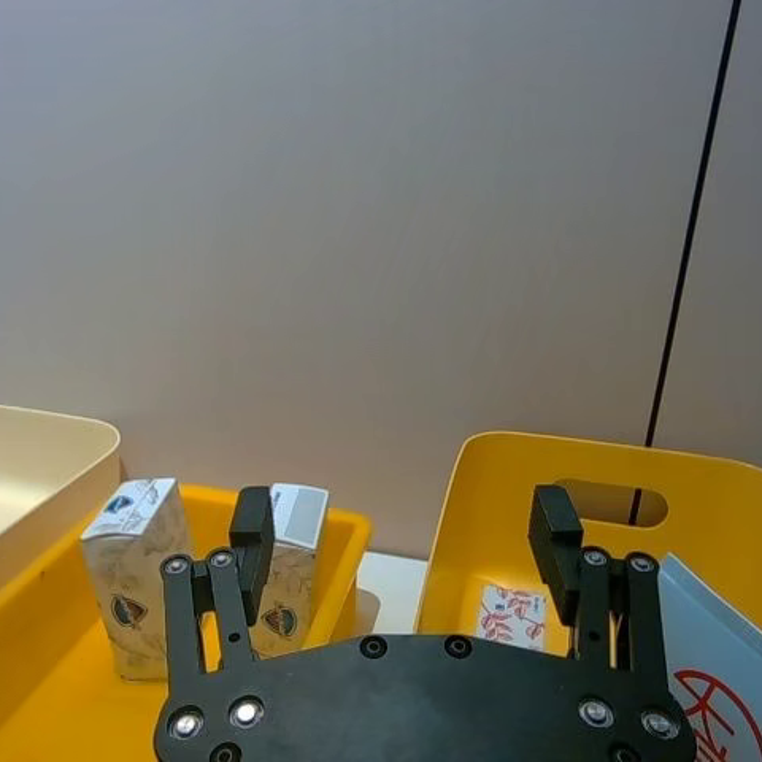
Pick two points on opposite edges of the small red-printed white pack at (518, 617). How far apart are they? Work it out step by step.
Real size ≈ 4.4 cm
Edge pixels: (480, 611), (544, 622)
Size in pixels = √((544 − 480)² + (622 − 611)²) = 65 px
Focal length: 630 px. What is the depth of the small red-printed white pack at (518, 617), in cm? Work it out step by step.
Depth = focal length × real size ÷ size in pixels = 630 × 4.4 ÷ 65 = 42.6 cm
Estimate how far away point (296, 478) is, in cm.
49.2
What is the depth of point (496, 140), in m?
0.38
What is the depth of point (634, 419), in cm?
41.5
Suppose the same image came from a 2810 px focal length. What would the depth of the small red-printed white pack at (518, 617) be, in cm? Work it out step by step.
Depth = focal length × real size ÷ size in pixels = 2810 × 4.4 ÷ 65 = 190.2 cm
